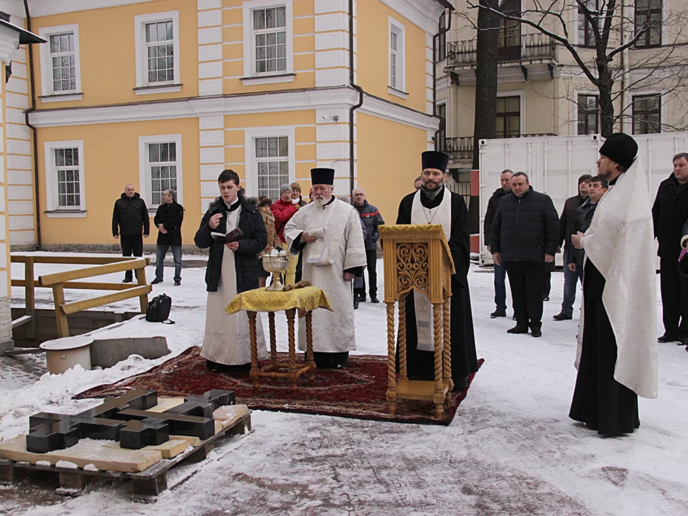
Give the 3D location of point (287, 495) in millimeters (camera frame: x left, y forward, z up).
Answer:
(300, 3712, -1249)

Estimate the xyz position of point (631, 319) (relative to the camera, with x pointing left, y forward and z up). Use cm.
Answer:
(-183, 448, -39)

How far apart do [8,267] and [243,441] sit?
4.50 metres

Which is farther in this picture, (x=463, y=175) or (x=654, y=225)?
(x=463, y=175)

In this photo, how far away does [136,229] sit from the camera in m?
12.8

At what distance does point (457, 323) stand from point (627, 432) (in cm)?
146

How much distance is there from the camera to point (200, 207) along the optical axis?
17391 millimetres

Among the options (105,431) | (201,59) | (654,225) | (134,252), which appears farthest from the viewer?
(201,59)

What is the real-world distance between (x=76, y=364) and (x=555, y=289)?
756 cm

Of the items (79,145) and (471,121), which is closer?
(79,145)

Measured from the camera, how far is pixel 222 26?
55.7ft

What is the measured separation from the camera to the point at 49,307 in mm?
10202

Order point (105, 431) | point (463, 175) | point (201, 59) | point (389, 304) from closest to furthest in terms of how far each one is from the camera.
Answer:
point (105, 431), point (389, 304), point (201, 59), point (463, 175)

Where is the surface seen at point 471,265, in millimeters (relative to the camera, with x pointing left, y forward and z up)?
(-2679, 14711, -150)

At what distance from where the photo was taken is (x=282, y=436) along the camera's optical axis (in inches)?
182

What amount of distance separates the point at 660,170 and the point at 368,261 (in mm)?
5861

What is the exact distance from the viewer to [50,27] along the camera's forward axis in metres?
18.6

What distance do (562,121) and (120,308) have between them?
719 inches

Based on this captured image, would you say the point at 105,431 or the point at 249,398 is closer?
the point at 105,431

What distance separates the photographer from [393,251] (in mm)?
4860

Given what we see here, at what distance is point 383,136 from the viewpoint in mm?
18039

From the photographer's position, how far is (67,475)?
3753 mm

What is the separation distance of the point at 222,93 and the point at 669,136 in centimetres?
999
